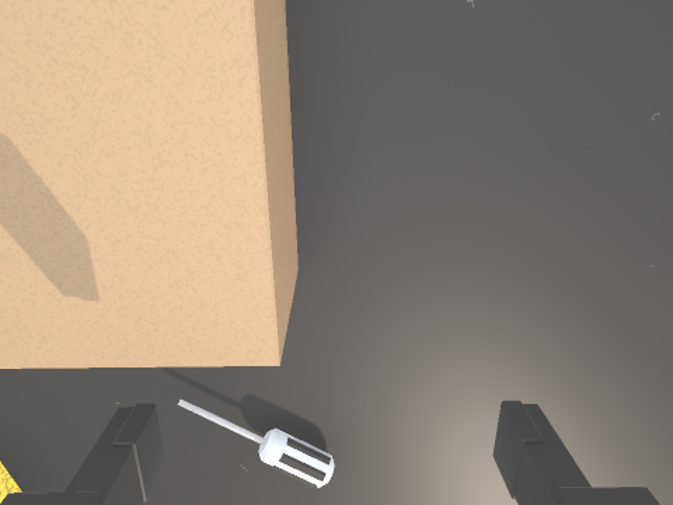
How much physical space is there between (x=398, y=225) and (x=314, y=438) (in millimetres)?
142

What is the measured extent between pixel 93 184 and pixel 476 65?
0.516ft

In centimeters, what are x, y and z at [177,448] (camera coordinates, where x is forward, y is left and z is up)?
(27.3, 9.7, -11.9)

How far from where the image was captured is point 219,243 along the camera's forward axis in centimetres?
13.5

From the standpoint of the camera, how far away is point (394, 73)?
194mm

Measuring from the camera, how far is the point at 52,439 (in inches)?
10.64

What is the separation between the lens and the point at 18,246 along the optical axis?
0.444ft

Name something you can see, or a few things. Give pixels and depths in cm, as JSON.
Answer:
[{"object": "screwdriver", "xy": [282, 450], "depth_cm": 25.1}, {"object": "box", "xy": [87, 184], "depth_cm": 12.8}]

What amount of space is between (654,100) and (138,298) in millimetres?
226

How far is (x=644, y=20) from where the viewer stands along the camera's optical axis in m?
0.187

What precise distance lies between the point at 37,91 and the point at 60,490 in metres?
0.274

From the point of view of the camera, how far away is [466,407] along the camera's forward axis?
26.2 cm

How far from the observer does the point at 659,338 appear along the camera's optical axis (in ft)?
0.802

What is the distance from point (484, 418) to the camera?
265 mm

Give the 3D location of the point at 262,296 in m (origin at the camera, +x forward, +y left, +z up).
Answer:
(0.142, 0.023, -0.014)
